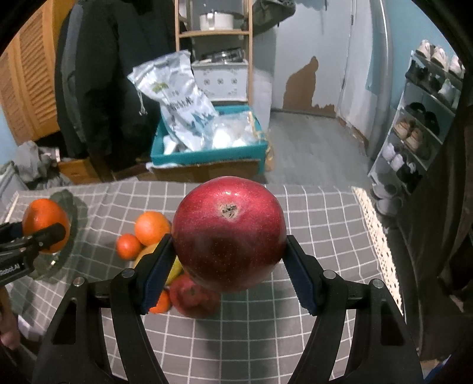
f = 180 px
Mirror this picture across its horizontal midline: is the orange @ (151, 226) now left or right of centre?
left

If motion from the orange @ (151, 226)'s position to the dark red apple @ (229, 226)'s position continued one more equal step, would it end up to the left or right of the dark red apple?
right

When rendering a z-buffer whose values increase with distance from the camera, which has the larger value, the dark red apple or the orange @ (151, 226)?
the orange

